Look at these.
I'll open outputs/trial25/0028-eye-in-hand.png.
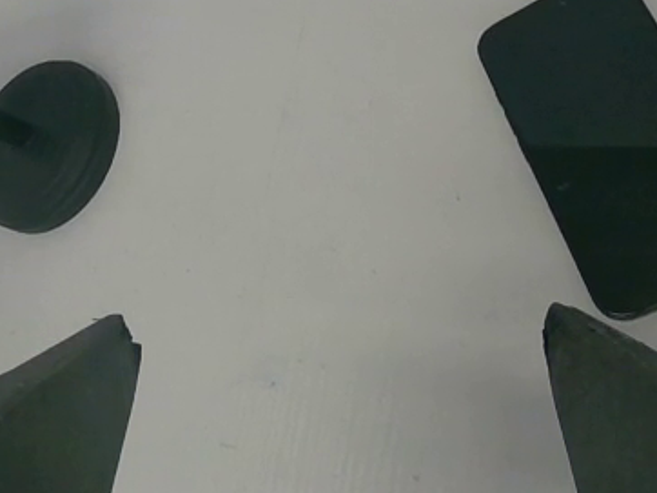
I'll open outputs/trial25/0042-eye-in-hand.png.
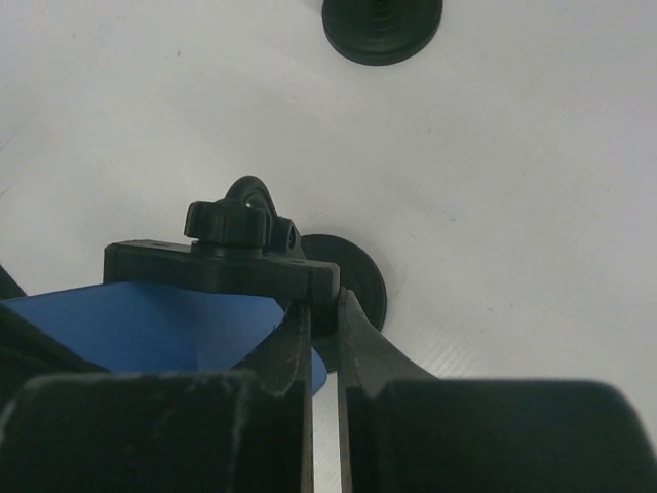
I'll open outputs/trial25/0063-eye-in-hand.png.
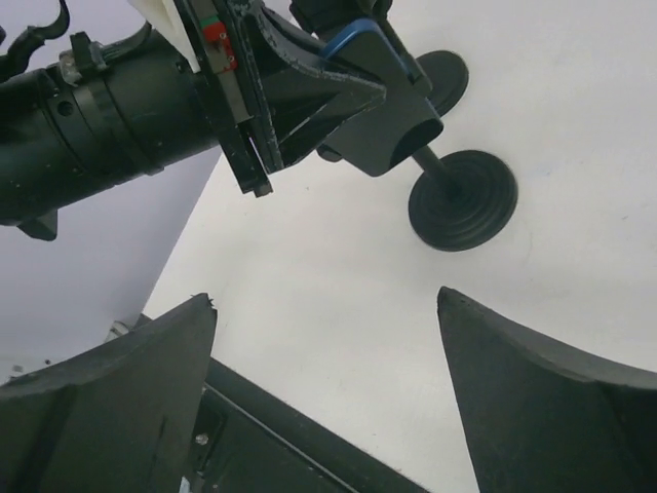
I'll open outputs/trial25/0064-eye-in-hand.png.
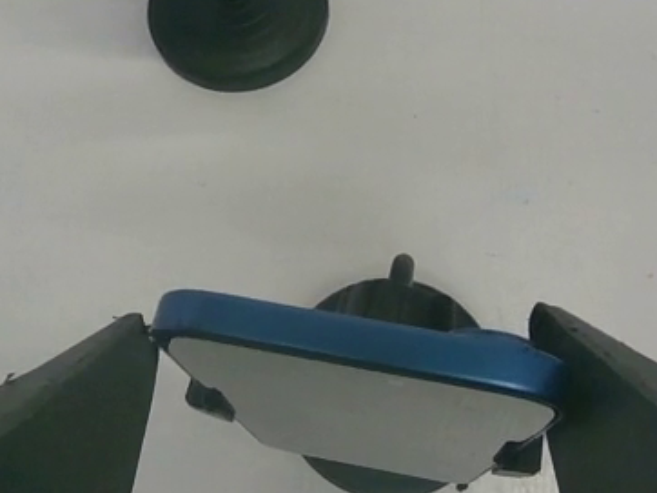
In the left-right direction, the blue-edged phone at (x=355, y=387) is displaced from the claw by 0.3 cm to the right.
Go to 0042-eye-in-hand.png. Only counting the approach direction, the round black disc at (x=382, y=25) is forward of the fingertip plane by 30.3 cm.
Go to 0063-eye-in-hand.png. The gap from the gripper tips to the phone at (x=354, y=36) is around 14.2 cm.
